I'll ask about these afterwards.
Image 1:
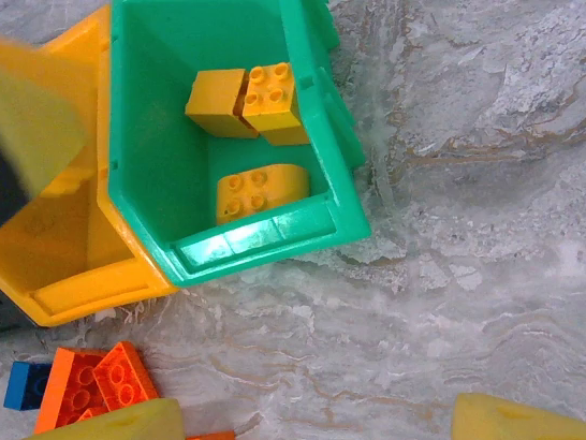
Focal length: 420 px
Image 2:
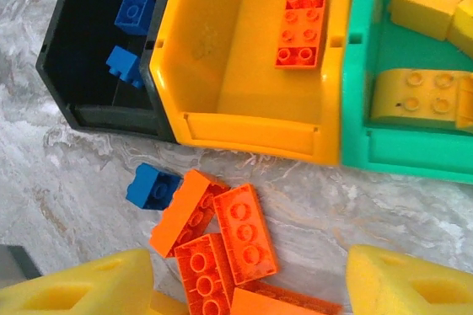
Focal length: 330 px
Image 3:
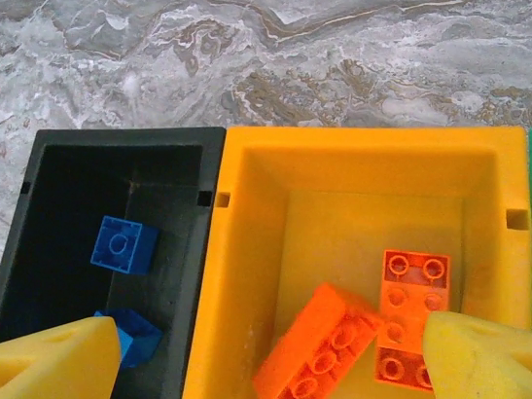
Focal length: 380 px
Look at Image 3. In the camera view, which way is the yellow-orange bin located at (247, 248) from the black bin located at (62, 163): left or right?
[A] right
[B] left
A
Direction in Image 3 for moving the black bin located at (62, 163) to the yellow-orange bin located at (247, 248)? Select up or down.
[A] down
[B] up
A
